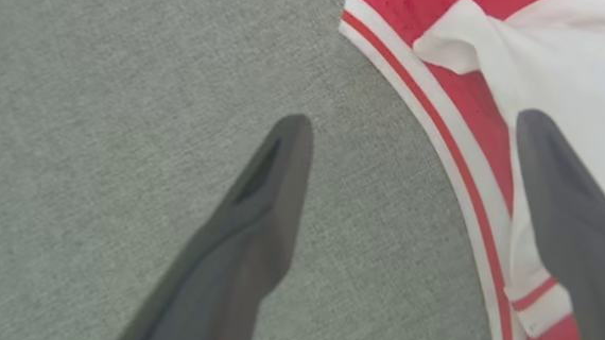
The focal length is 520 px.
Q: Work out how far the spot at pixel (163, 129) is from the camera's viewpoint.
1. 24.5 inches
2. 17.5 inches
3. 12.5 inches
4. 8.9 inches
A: 4. 8.9 inches
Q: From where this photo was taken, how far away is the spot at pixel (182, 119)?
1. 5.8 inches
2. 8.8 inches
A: 2. 8.8 inches
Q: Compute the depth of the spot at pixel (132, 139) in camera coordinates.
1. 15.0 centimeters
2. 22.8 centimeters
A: 2. 22.8 centimeters
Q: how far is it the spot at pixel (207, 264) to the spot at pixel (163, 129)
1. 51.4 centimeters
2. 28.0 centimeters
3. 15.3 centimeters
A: 3. 15.3 centimeters
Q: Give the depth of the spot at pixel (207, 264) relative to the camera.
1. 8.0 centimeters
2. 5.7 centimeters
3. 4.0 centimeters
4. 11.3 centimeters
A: 1. 8.0 centimeters
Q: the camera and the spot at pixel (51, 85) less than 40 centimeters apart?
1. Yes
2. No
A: 1. Yes
